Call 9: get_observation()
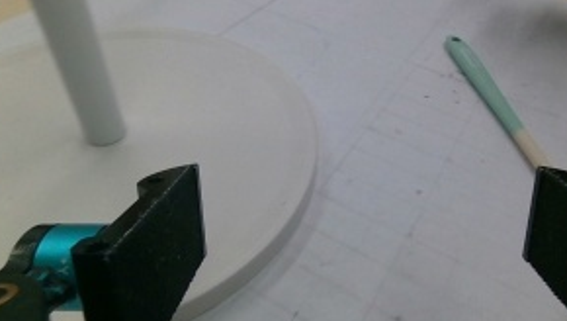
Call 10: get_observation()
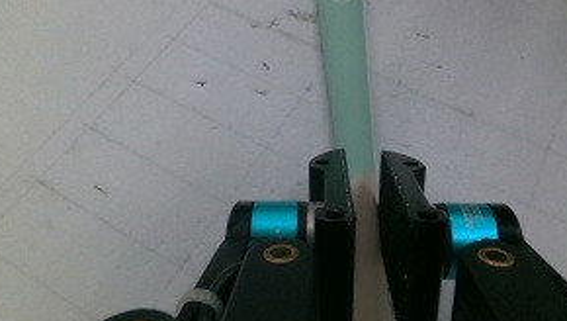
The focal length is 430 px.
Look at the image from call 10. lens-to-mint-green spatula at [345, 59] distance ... 13.4 centimeters
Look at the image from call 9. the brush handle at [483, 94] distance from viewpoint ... 26.4 centimeters
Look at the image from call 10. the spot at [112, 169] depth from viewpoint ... 12.2 centimeters
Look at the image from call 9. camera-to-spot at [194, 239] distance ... 9.6 centimeters
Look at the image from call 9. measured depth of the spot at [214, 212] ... 18.5 centimeters
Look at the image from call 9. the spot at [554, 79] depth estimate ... 28.7 centimeters
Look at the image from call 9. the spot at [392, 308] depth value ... 16.7 centimeters
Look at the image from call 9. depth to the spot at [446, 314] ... 16.4 centimeters
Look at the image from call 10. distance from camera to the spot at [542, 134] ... 12.1 centimeters
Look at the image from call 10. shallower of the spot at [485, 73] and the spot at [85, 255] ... the spot at [85, 255]
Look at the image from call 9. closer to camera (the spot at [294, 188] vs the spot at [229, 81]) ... the spot at [294, 188]
